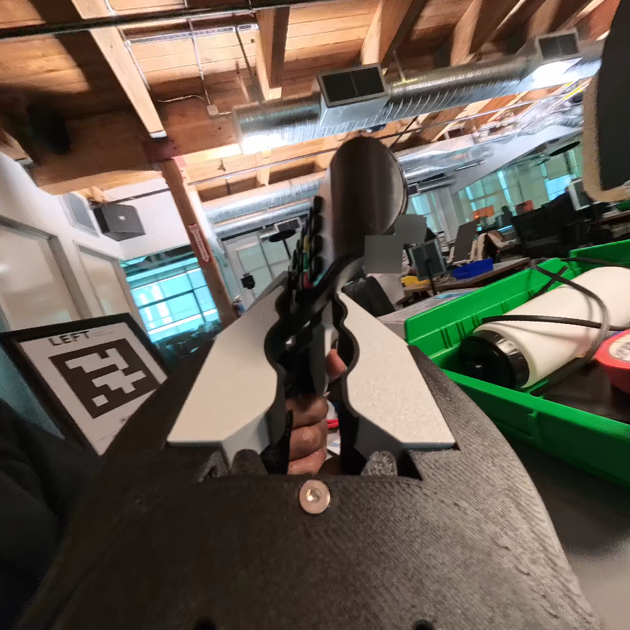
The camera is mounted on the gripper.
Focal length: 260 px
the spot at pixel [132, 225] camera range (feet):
13
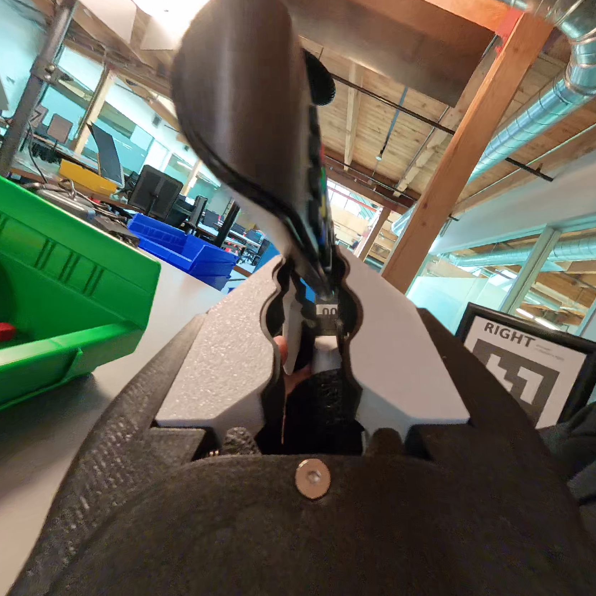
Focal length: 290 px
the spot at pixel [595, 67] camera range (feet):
4
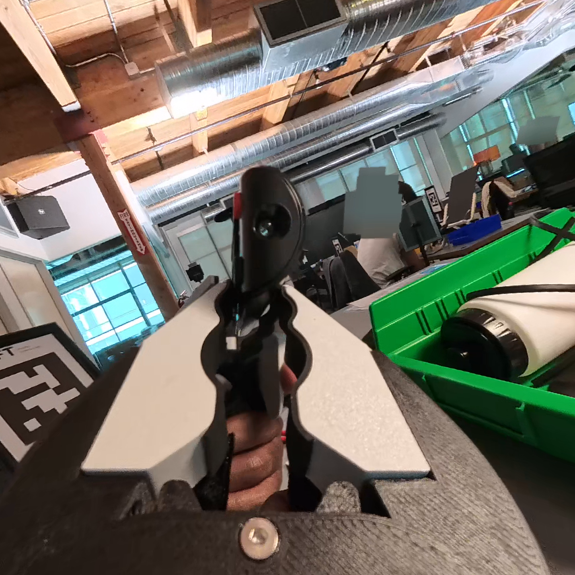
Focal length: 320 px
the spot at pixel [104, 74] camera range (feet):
10
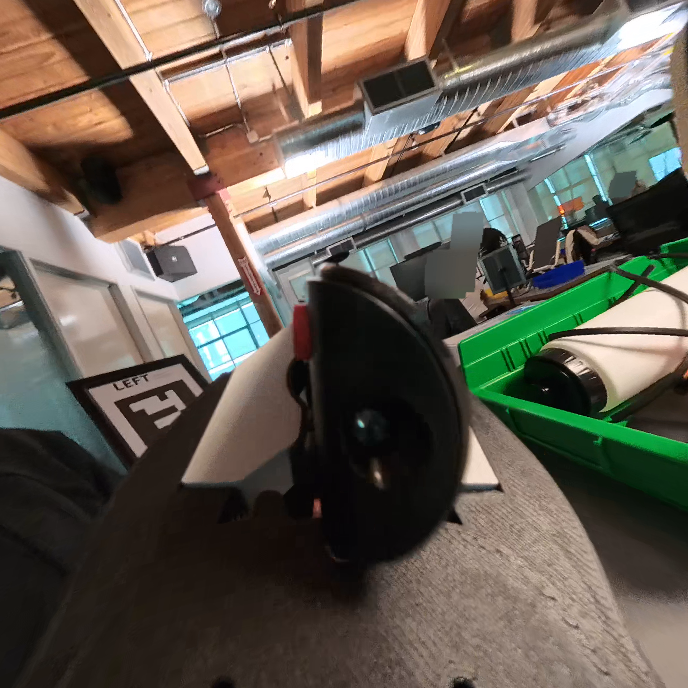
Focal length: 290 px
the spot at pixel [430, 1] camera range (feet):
8
